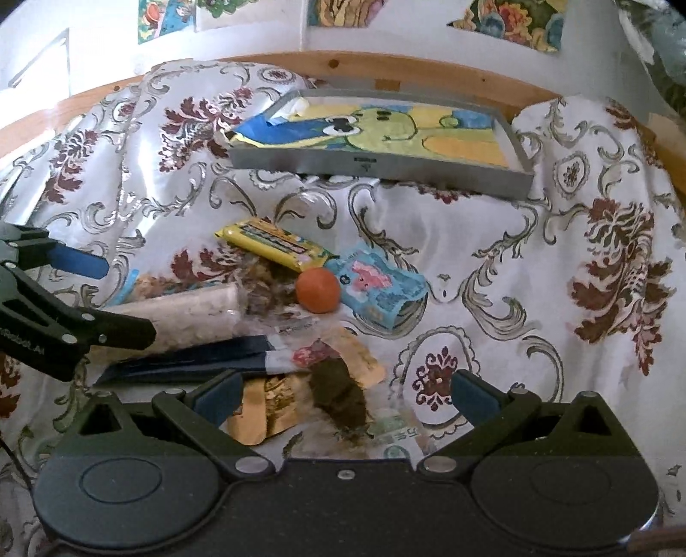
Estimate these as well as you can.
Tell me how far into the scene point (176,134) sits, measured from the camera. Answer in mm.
373 mm
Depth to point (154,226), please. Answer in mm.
318 mm
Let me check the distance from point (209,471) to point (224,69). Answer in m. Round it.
0.60 m
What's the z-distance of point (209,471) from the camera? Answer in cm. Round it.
5 cm
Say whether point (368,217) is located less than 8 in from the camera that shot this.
no
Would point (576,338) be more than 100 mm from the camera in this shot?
yes
